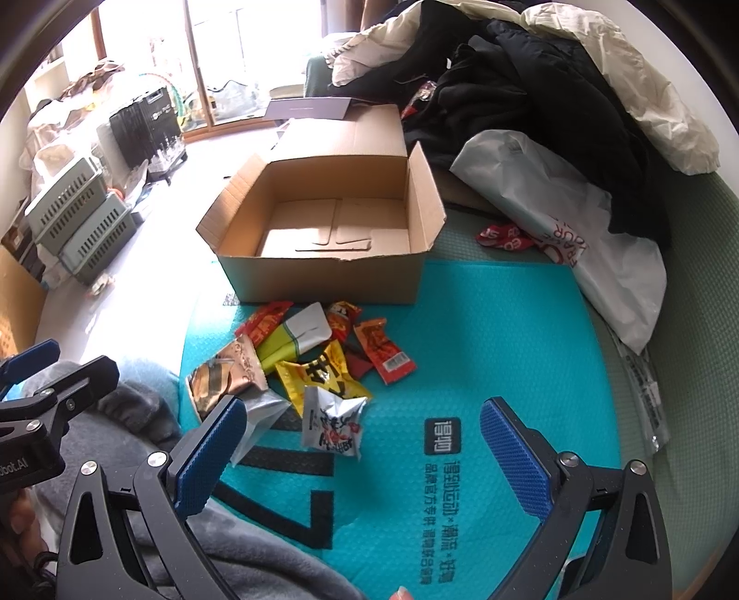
From the viewpoint of this photo, the teal mat at 485,350 is 12.1 in away.
The spot at pixel 401,181 lies at roughly 17.1 in from the camera.
Between the teal mat at 485,350 and the box at 323,273, the distance is 8.0 in.
Relative to the camera, the spot at pixel 230,98 sits at a depth of 69.2 in.
Looking through the camera, the spot at pixel 527,340 is about 12.3 in away.
